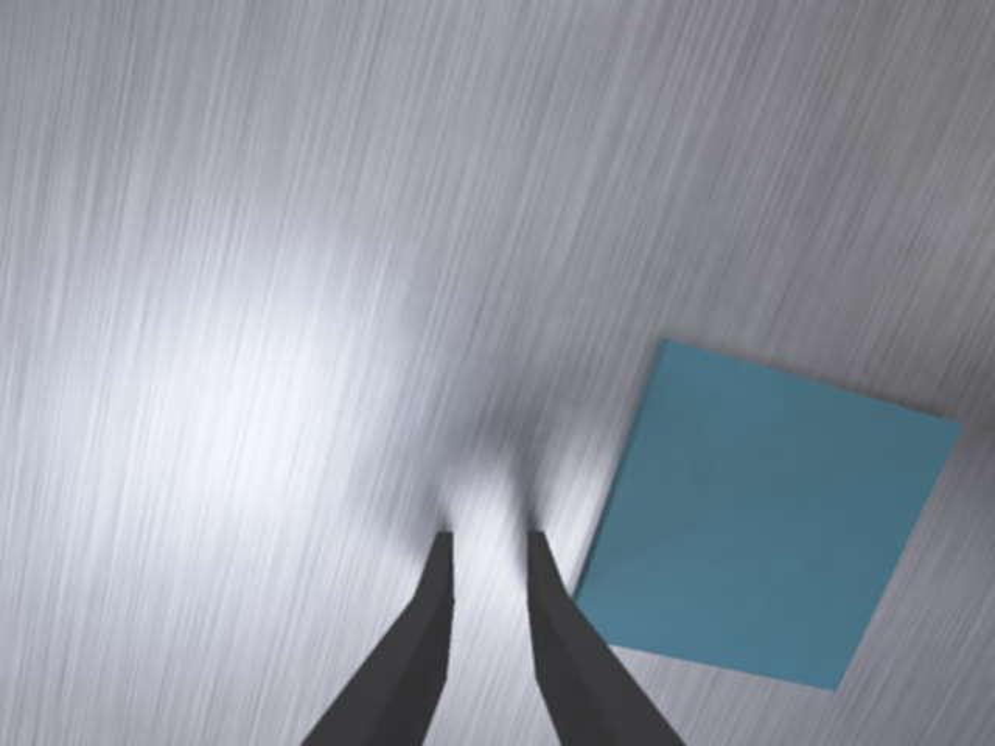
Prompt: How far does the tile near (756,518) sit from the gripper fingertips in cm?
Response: 6.5

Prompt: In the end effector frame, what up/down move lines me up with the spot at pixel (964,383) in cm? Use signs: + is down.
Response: -4.4

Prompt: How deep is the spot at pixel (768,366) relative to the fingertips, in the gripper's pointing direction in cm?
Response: 0.6

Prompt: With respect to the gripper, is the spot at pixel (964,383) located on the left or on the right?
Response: right

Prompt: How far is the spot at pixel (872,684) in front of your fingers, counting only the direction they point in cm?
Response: 0.7

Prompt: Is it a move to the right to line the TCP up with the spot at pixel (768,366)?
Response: yes

